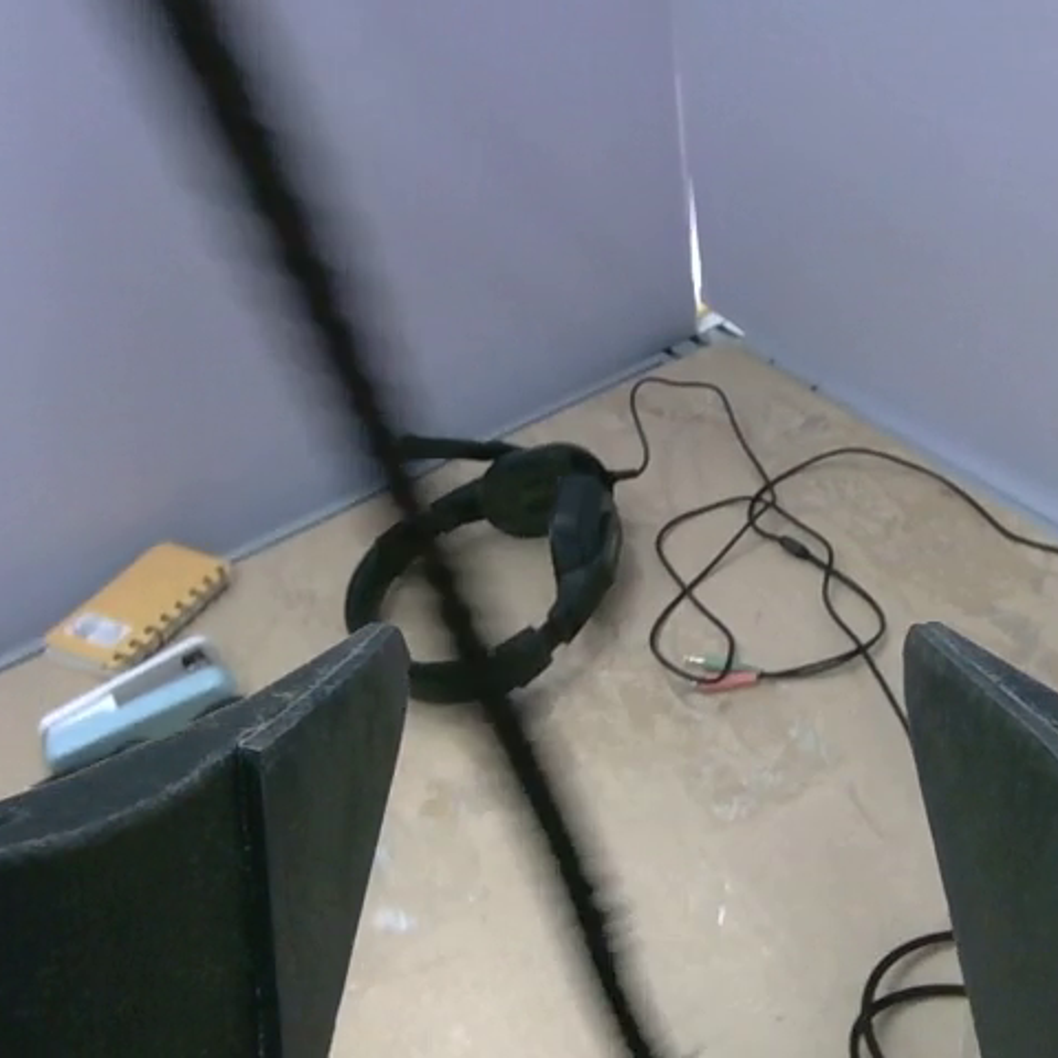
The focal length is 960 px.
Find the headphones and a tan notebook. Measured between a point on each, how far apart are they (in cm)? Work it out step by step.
Headphones: pixel (538, 494), depth ≈ 63.5 cm
Tan notebook: pixel (117, 629), depth ≈ 62.7 cm
Offset across the image ≈ 29.1 cm
Depth offset = 63.5 - 62.7 = 0.8 cm
Distance = √(offset across the image² + depth offset²) = √(29.1² + 0.8²) = 29.1 cm
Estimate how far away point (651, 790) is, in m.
0.505
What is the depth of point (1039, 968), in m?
0.097
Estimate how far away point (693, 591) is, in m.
0.612
